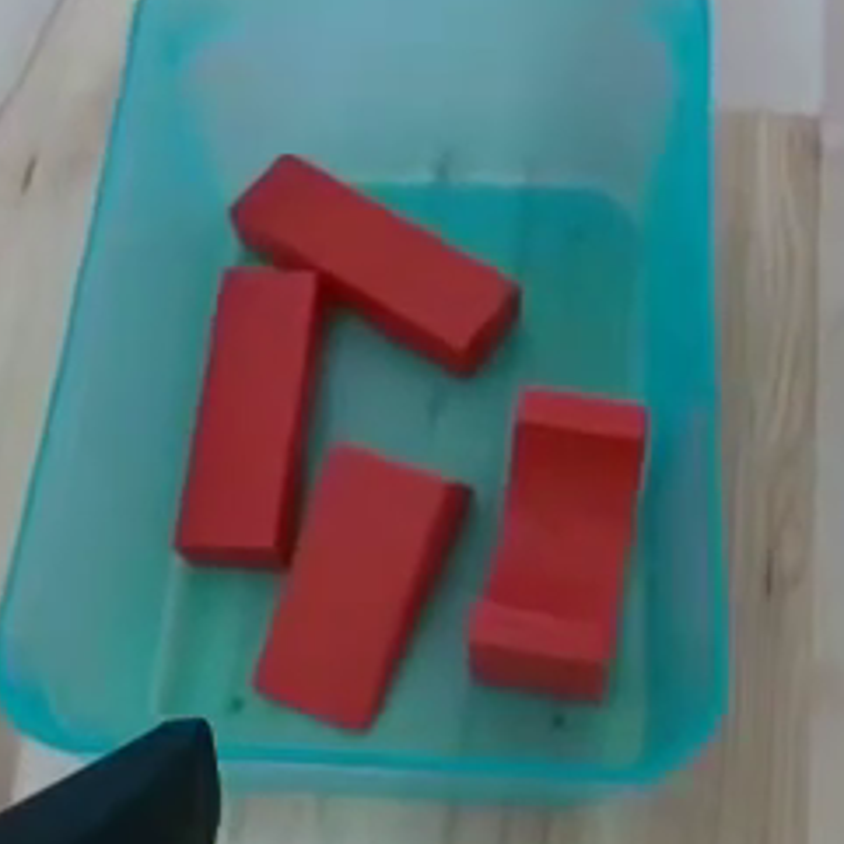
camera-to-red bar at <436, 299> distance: 27.8 centimeters
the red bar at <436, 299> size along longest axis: 7.7 centimeters
